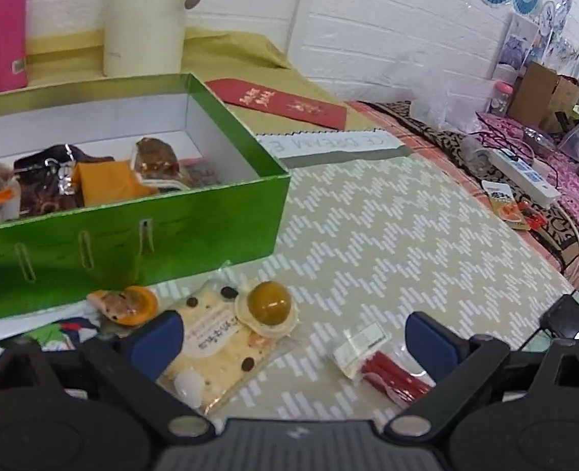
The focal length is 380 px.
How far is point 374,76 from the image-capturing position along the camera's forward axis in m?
0.891

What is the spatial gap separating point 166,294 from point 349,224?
0.171 m

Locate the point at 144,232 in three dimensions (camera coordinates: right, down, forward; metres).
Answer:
(-0.081, -0.001, 0.201)

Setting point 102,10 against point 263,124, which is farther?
point 102,10

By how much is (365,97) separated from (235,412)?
0.899m

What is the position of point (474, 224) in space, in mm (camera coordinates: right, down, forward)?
(201, -11, 377)

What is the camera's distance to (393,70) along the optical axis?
90.8cm

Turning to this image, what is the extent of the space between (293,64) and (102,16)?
41.2cm

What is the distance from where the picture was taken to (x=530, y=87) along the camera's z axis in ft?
3.761

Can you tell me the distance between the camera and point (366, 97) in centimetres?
93.0

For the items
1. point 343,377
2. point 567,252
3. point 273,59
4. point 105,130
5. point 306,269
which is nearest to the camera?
point 343,377

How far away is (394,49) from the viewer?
863 millimetres

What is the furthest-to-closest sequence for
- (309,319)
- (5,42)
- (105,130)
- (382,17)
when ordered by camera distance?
(382,17), (5,42), (105,130), (309,319)

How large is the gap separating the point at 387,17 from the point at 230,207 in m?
0.805

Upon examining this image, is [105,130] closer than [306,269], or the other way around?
[306,269]

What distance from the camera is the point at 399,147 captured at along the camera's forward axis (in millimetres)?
481

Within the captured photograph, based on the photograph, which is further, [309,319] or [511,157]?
[511,157]

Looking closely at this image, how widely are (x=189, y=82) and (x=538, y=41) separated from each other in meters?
1.496

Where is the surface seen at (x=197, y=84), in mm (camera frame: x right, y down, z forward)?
(-92, -148, 347)

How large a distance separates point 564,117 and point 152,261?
4.803 ft

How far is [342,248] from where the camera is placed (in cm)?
30.1

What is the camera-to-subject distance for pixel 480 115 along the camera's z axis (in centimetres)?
111.0

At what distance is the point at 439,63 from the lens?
0.973m
